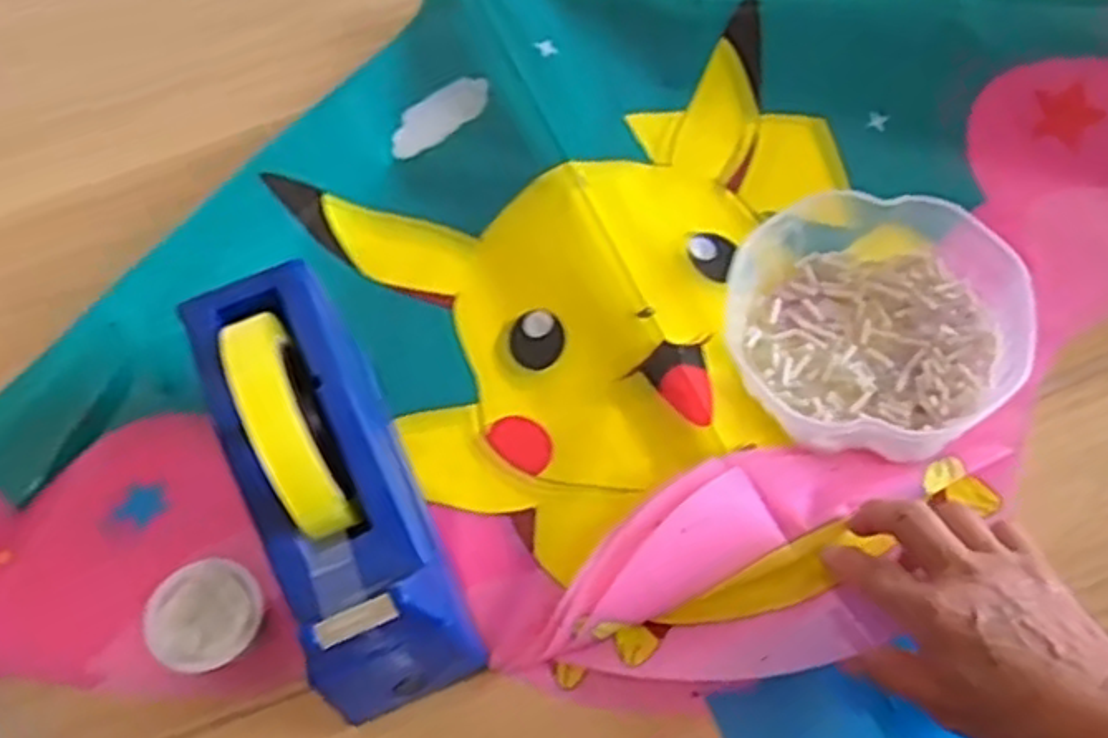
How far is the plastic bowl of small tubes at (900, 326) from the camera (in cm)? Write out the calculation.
Edge pixels: (726, 326), (1038, 326)
True size ≈ 16.7 cm
Size in the image = 1038 - 726 = 312 px
Focal length ≈ 1000 px
Distance from the camera = focal length × true size / size in the image = 1000 × 16.7 / 312 = 53.5 cm
